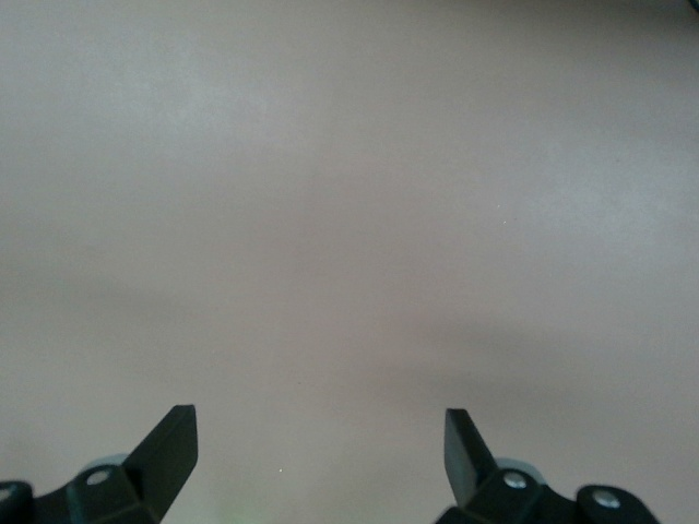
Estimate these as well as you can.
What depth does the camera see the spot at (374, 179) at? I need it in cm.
About 55.2 cm.

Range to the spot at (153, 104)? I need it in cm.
About 53.8 cm.

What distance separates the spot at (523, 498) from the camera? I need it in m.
About 0.098 m.

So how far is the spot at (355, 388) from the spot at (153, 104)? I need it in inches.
About 18.4 in.

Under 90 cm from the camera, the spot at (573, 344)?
Yes.

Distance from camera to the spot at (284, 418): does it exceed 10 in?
Yes.

